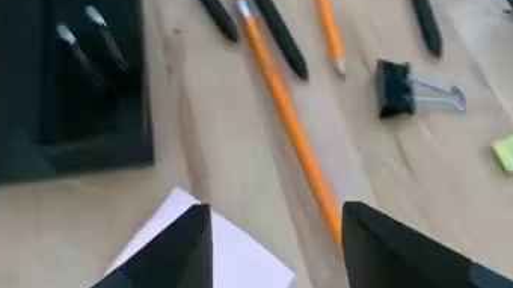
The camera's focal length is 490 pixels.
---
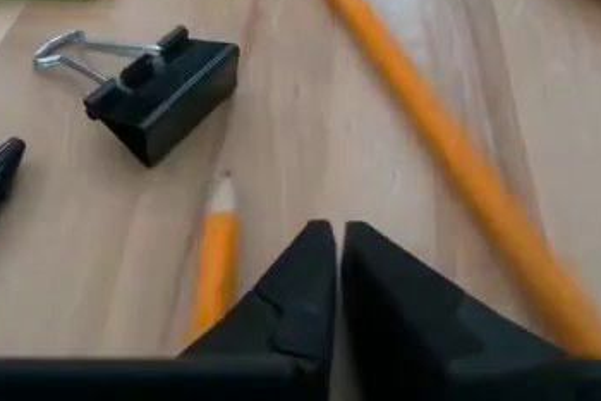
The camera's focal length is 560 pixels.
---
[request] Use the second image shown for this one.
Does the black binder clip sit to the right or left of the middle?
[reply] left
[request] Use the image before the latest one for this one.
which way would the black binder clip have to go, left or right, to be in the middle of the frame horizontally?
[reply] left
